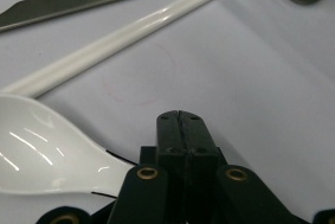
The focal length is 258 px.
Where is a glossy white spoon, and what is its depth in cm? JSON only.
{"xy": [20, 148], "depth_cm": 9.9}
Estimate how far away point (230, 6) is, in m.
0.149
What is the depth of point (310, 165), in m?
0.111
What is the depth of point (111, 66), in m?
0.140
